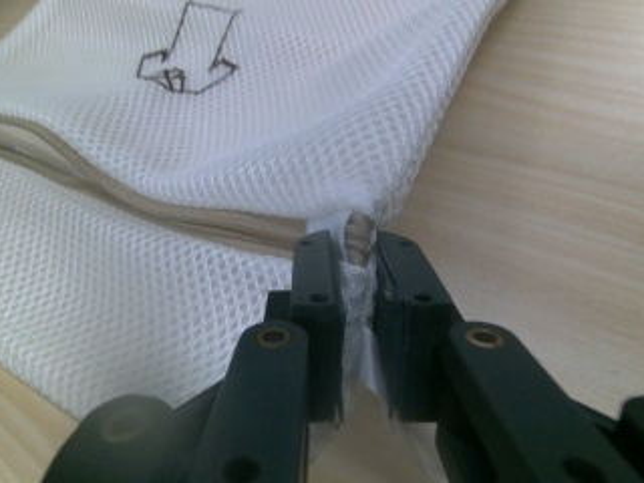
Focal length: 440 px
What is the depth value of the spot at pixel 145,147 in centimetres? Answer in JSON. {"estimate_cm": 18.6}
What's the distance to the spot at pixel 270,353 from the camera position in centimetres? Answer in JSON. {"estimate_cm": 6.6}
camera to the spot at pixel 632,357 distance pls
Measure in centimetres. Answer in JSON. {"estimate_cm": 12.2}
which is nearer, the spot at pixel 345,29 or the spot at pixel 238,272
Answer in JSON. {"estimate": "spot at pixel 238,272"}
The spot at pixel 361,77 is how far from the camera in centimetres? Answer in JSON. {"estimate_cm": 18.3}
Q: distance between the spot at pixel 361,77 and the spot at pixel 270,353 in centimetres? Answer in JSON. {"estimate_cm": 14.8}
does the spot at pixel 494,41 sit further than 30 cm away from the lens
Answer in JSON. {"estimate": false}
